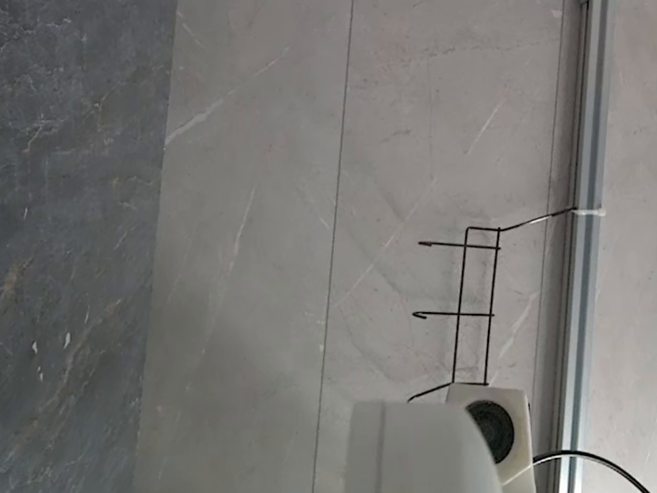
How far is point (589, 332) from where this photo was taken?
2.308 feet

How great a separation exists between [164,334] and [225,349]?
0.07 m

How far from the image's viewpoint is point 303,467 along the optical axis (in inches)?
29.83

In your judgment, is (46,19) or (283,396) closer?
(46,19)

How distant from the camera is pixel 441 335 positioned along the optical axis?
2.422ft

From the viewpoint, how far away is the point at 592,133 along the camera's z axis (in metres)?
0.69

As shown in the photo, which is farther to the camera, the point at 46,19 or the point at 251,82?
the point at 251,82

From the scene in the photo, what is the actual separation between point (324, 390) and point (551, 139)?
0.39 meters

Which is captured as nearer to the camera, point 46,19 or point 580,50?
point 46,19

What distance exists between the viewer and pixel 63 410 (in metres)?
0.51

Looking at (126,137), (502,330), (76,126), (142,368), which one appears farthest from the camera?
(502,330)

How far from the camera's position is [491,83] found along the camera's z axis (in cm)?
72.0

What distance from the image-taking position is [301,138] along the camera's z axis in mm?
739

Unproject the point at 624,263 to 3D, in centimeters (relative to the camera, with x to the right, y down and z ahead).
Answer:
(36.8, 1.9, 72.0)

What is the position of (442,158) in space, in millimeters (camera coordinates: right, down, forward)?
(140, -100, 730)

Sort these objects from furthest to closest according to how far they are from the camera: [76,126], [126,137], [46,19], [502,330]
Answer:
[502,330]
[126,137]
[76,126]
[46,19]

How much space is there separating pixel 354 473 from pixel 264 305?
2.260 feet

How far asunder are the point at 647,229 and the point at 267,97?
0.48 m

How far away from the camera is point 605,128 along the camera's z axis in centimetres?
68.8

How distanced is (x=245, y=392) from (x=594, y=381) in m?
0.42

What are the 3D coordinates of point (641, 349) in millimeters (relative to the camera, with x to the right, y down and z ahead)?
(391, 120, 725)

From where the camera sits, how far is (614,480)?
2.395ft

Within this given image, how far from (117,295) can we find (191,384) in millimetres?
199
